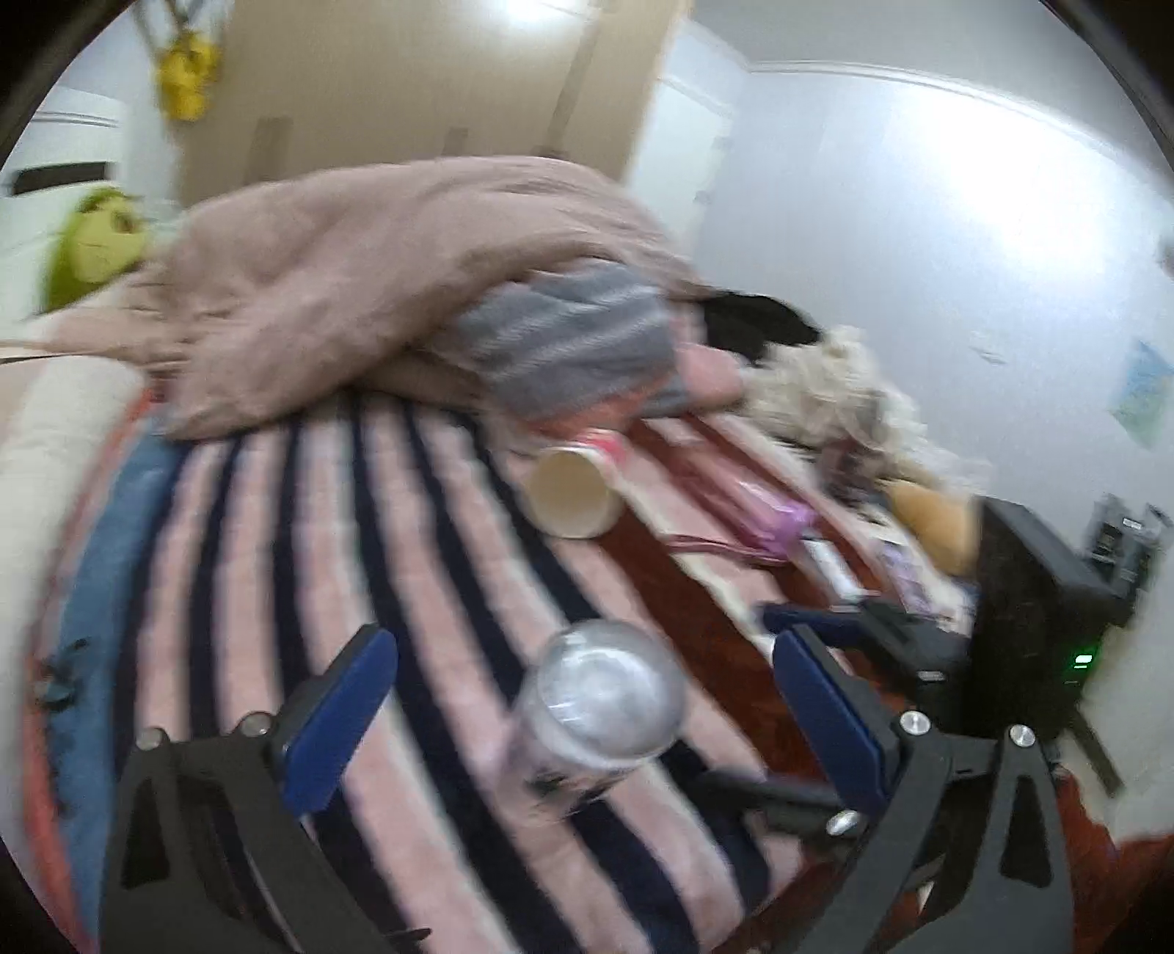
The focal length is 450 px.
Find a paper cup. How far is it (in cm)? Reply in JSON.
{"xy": [572, 498], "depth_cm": 38.0}
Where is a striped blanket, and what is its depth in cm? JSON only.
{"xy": [218, 571], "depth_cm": 24.6}
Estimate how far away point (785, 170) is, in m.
2.086
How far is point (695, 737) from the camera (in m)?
0.264
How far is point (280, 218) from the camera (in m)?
0.438
